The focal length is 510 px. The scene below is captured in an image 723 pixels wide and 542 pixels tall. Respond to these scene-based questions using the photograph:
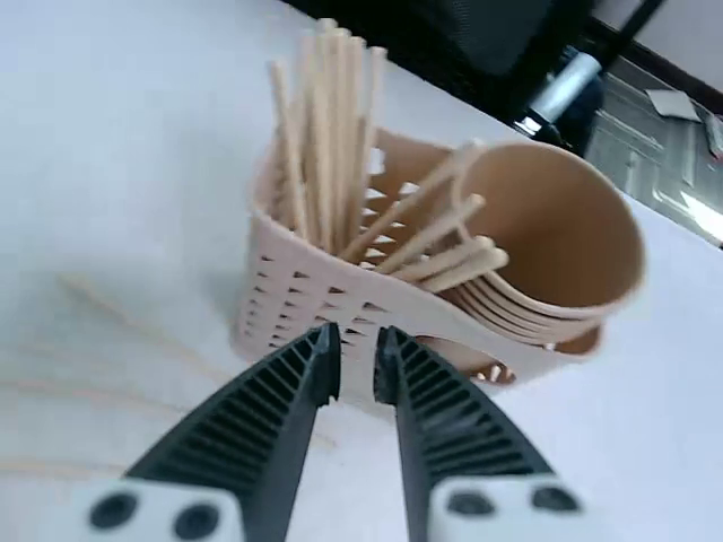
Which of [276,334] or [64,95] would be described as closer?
[276,334]

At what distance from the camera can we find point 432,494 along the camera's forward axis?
0.257 feet

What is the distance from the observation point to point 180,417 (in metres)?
0.293

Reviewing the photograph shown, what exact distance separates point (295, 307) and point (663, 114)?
2.131m

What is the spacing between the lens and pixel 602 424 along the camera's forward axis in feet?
1.203

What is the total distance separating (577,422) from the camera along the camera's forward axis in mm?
361

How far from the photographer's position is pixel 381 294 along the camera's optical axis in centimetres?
19.7

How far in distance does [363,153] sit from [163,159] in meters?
0.203

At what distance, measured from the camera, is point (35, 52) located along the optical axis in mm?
388

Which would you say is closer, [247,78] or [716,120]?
[247,78]

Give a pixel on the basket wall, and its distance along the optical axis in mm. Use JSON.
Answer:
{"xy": [304, 293], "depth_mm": 219}

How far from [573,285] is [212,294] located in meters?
0.220

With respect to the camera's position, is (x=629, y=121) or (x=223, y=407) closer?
(x=223, y=407)

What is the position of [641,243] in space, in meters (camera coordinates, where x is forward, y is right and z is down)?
(0.179, 0.099, -0.007)

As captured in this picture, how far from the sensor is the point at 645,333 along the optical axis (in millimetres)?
419

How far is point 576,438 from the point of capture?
0.355 metres

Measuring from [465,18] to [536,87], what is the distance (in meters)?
0.110

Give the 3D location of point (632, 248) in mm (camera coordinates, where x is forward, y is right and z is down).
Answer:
(182, 98, -5)
